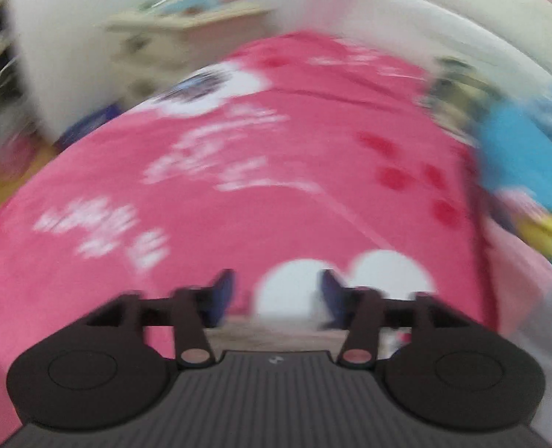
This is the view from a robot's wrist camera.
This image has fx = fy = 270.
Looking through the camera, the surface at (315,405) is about 4.3 cm away.
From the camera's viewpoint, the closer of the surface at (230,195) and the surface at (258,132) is the surface at (230,195).
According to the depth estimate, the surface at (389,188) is 26.7 cm from the camera.
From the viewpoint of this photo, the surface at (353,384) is 4.9 cm away.
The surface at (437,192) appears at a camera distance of 27.3 cm.
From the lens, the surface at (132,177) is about 25.4 cm away.
